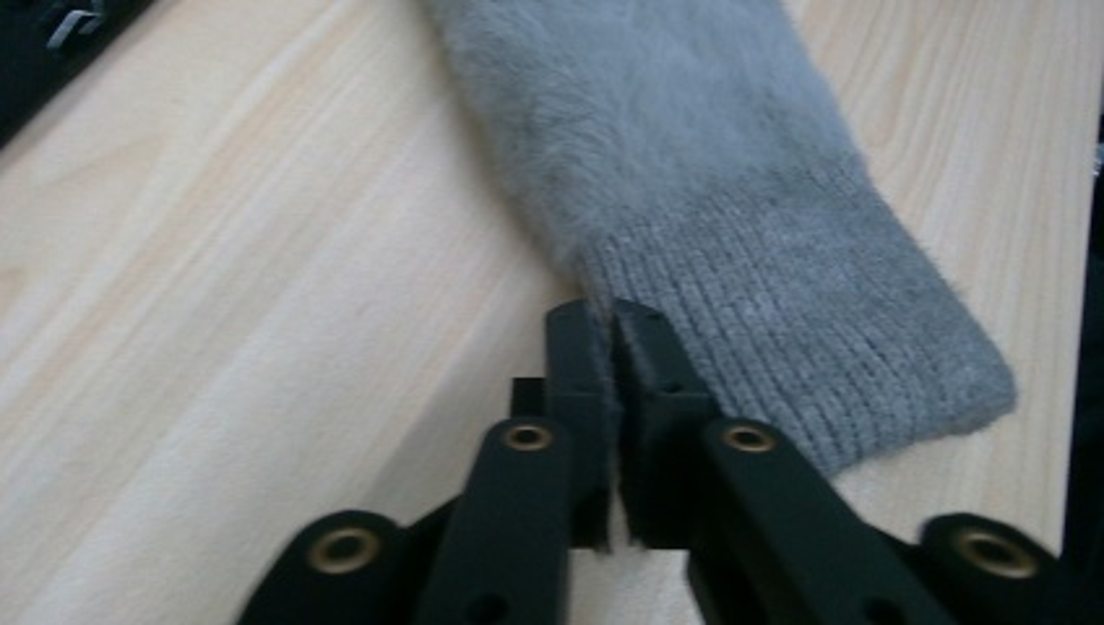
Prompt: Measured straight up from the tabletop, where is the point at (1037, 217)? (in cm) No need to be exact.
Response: 0

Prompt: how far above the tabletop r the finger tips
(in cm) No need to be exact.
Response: 2

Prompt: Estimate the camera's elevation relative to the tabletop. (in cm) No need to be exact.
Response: 13

